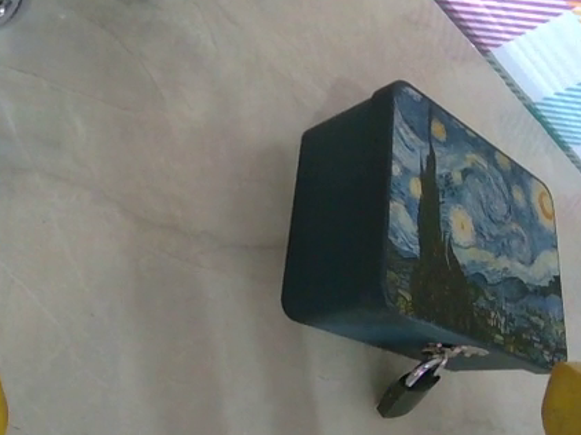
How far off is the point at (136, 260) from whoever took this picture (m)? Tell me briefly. That's 0.25 m.
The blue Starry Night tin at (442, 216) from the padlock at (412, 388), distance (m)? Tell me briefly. roughly 0.10 m
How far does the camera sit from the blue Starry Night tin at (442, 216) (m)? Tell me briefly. It's roughly 0.29 m from the lens.
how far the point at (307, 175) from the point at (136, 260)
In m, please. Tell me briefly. Just about 0.12 m.
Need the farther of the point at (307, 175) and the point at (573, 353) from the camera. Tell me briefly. The point at (573, 353) sits farther back.
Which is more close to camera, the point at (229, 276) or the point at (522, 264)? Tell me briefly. Pretty sure it's the point at (229, 276).
